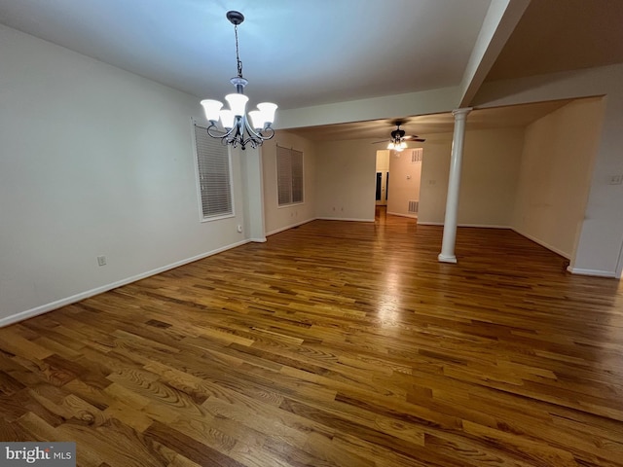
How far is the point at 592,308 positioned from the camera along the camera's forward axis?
2.57 m

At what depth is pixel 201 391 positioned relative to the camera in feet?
5.13

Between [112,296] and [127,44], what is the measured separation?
274cm

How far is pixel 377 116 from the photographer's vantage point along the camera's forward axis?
415cm

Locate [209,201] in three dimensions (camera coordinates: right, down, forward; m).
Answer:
(-1.85, -0.58, 4.49)

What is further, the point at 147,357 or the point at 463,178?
the point at 463,178

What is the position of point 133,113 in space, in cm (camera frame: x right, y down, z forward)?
(-231, -156, 321)

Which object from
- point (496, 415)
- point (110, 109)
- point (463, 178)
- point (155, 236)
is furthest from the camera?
point (463, 178)

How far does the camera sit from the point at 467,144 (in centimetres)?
697

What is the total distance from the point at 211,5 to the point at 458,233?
6631 mm

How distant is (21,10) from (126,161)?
4.77 ft

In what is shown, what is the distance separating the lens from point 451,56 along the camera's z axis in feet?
9.10

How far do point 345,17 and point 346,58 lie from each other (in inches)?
29.0

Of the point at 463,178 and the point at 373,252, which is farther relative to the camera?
the point at 463,178

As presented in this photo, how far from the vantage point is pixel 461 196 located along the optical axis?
728 centimetres

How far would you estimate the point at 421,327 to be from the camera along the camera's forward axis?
224 centimetres

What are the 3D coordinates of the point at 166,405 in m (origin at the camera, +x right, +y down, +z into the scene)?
(-0.86, 1.02, 1.47)

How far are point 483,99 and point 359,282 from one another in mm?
3122

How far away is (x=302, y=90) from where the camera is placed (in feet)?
12.5

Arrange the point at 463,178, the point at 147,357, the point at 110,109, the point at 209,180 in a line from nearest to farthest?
the point at 147,357 < the point at 110,109 < the point at 209,180 < the point at 463,178

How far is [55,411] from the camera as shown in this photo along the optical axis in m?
1.42

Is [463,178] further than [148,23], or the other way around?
[463,178]

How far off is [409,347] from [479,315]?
1000 mm
